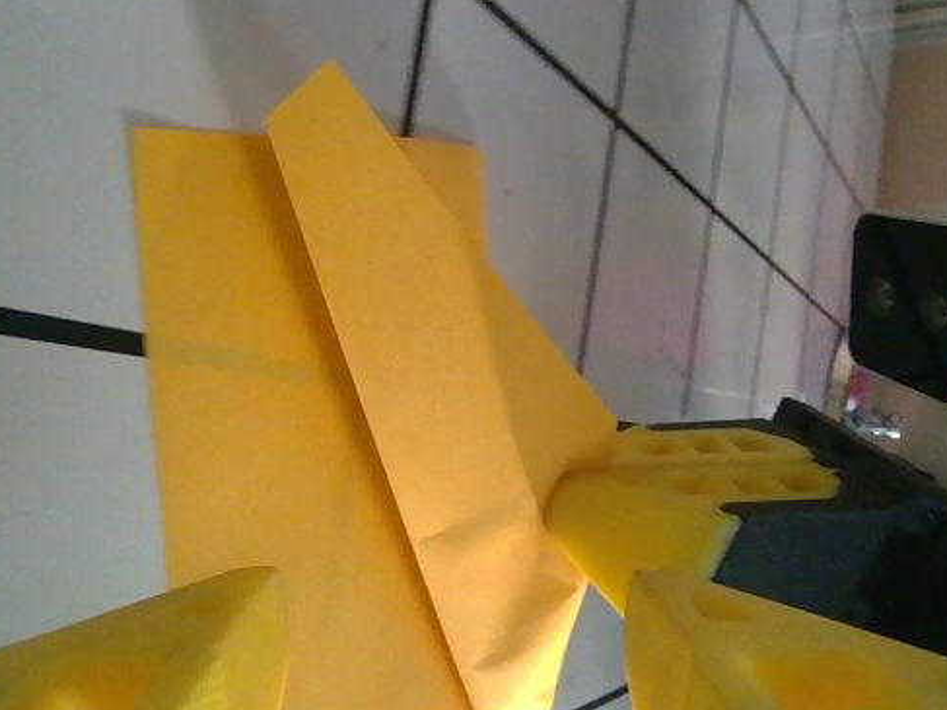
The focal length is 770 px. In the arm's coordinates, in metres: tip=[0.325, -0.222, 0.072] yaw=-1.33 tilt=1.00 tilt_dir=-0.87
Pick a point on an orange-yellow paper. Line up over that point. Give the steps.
Orange-yellow paper: pixel (275, 477)
Going straight down, the gripper lands at: (155, 509)
Gap right in the image ≈ 0.026 m
Gap up in the image ≈ 0.000 m
Image right, in the arm's axes = (cos(yaw), sin(yaw)) = (cos(-1.33), sin(-1.33)) = (0.238, -0.971)
Image up, in the arm's axes = (-sin(yaw), cos(yaw)) = (0.971, 0.238)
Move = gap right × image right + gap up × image up = 0.026 × (0.238, -0.971) + 0.000 × (0.971, 0.238) = (0.006, -0.025) m
Target = tip + move = (0.325, -0.222) + (0.006, -0.025) = (0.331, -0.247) m
Distance to move = √(0.006² + (-0.025)²) = 0.026 m
Lined up before the move (within 0.02 m)? 0.026 ≥ 0.02, so no
